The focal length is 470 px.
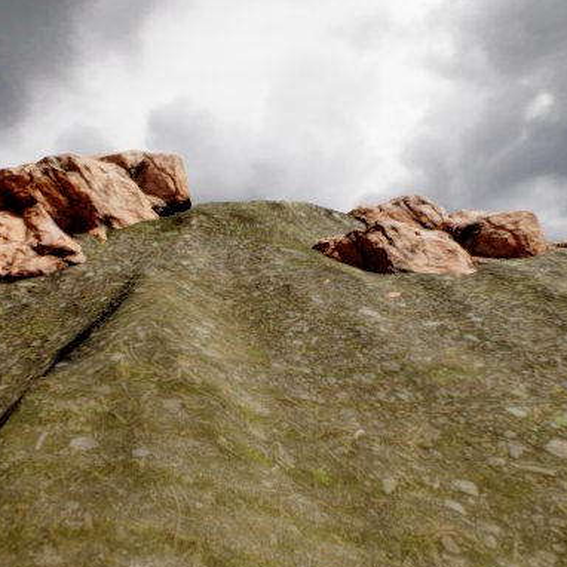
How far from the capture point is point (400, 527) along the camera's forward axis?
19.0 meters

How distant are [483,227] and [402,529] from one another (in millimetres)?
44554

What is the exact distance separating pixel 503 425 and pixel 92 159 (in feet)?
195

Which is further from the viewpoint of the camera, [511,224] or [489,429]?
[511,224]

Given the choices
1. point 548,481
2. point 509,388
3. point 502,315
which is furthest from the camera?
point 502,315

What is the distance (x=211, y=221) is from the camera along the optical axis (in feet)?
211

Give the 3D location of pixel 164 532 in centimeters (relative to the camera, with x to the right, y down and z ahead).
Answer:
(-410, 852, 1576)

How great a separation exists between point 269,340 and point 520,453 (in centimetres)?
1782

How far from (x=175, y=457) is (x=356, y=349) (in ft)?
55.7

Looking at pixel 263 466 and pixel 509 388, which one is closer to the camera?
pixel 263 466

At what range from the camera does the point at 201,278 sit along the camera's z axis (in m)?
47.4

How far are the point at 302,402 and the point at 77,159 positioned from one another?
49.9m

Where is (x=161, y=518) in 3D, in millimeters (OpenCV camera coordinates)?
(-4343, 8324, 16298)

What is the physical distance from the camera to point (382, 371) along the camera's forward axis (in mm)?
30758

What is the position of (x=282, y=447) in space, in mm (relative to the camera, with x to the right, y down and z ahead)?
(-74, 8035, 22824)

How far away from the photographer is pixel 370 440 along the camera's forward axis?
965 inches

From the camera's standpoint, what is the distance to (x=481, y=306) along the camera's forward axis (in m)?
40.3

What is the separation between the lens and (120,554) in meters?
14.6

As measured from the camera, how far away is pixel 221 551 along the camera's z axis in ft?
50.4

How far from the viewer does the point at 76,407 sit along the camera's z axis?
73.0 ft

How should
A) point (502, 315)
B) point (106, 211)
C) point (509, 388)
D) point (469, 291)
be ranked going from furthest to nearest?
point (106, 211)
point (469, 291)
point (502, 315)
point (509, 388)

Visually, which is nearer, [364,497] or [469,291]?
[364,497]

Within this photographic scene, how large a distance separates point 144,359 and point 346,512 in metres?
13.4
